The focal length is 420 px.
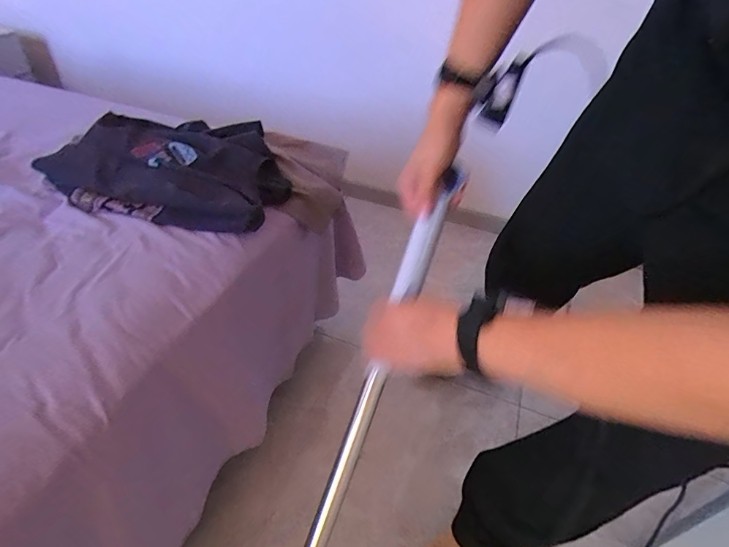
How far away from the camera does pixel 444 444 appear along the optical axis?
1.01 m

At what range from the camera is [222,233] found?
666 millimetres

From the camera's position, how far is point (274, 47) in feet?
2.76

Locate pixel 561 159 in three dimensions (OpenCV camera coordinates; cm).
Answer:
(26.8, -15.7, 59.7)

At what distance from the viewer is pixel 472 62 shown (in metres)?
0.47

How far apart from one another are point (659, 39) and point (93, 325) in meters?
0.72

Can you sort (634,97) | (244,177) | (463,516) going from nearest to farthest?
(634,97)
(244,177)
(463,516)

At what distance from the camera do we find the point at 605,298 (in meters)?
0.74

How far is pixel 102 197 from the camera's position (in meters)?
0.65

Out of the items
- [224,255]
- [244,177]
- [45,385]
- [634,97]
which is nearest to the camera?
[45,385]

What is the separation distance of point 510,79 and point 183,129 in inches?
24.90

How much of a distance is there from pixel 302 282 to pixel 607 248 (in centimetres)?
56.8

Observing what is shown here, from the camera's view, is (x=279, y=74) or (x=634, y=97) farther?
(x=279, y=74)

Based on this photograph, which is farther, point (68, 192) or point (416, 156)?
point (68, 192)

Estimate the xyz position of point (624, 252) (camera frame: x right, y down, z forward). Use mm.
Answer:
(292, -24, 498)

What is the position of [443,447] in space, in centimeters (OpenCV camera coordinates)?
(18.2, 41.1, 99.9)

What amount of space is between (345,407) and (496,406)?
0.40 m

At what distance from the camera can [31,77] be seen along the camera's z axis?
5.924ft

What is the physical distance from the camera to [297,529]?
0.86 meters

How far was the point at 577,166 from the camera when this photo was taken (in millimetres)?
560

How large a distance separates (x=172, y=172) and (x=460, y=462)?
2.858 ft

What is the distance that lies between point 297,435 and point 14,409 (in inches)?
28.15

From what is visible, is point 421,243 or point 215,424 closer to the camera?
point 421,243
